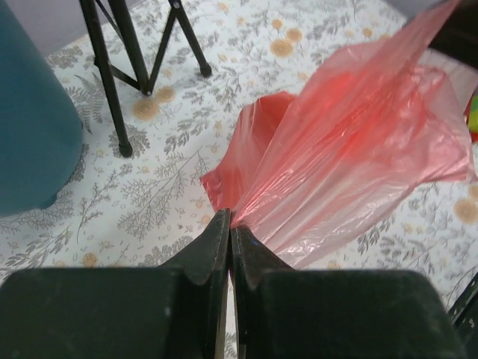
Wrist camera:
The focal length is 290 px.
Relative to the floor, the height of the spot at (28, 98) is 16.6 centimetres.
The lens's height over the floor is 41.8 centimetres.
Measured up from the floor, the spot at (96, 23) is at 19.6 centimetres.
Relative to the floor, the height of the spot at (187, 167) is 0.0 centimetres.
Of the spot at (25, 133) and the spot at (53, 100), the spot at (53, 100) is lower.
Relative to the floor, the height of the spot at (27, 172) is 10.3 centimetres.
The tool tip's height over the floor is 27.0 centimetres.
